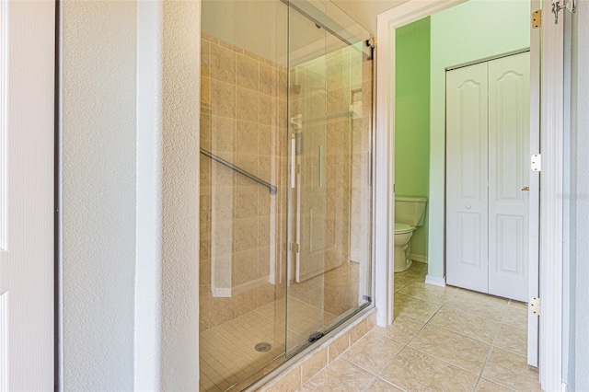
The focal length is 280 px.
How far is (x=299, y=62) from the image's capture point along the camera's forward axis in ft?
6.32

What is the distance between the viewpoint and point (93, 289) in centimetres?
75

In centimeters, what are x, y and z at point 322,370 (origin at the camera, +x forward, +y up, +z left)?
(144, -90, -15)

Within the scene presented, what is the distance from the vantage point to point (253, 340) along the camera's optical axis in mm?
1594

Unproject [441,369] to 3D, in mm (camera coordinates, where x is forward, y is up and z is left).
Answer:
(1436, -896, -758)

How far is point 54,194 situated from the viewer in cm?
69

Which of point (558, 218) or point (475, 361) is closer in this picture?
point (558, 218)

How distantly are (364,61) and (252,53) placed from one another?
780mm

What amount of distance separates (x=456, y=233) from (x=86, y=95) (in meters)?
2.84

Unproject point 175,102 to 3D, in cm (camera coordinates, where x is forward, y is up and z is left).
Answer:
(80, 27, 34)

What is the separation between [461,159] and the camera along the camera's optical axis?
257 cm

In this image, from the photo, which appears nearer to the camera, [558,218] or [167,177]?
[167,177]

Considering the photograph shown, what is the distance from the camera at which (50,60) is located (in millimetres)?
684

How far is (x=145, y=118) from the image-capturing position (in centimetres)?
79

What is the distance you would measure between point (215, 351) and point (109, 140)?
108 centimetres

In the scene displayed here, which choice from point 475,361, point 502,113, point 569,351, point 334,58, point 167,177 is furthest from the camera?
point 502,113

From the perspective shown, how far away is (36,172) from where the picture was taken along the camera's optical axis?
0.67 meters

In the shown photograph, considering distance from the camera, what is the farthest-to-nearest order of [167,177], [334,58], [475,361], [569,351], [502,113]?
[502,113], [334,58], [475,361], [569,351], [167,177]

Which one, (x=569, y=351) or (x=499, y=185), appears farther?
(x=499, y=185)

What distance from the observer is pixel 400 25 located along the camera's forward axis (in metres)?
1.86

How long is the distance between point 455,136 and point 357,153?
4.08 ft

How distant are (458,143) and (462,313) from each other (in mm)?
1486

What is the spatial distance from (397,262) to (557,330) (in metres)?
1.81
